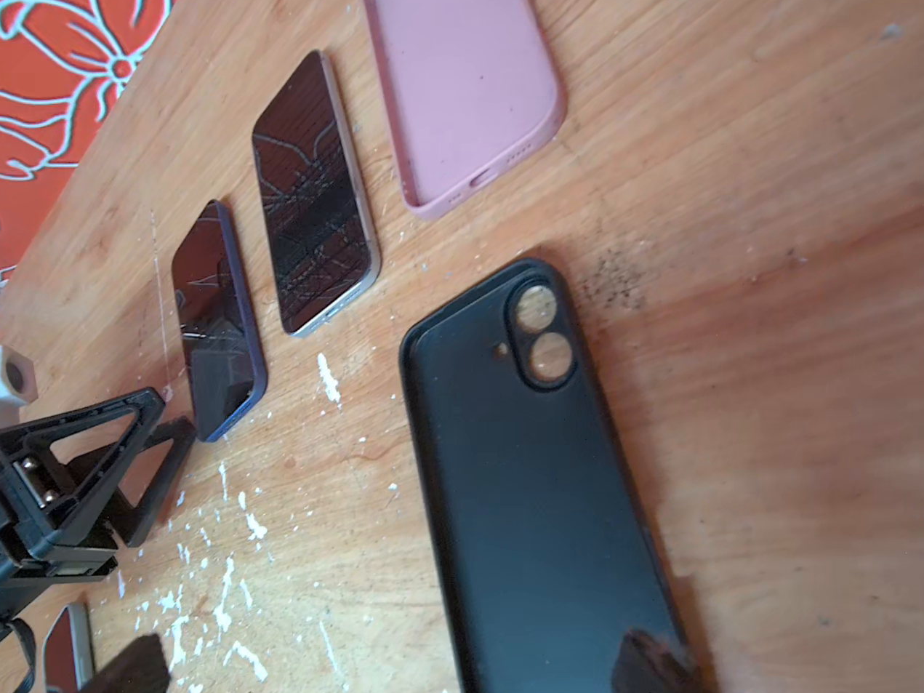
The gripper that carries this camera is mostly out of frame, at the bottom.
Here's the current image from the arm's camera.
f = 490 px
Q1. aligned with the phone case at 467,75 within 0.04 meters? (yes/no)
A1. No

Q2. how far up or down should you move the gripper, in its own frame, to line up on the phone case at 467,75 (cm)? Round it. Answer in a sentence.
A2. In the tool frame, the vertical correction needed to align with the phone case at 467,75 is 10 centimeters up.

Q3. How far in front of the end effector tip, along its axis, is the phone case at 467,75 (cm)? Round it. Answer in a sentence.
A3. Depth-wise, along the approach, the phone case at 467,75 lies in front of the fingers by 18 centimeters.

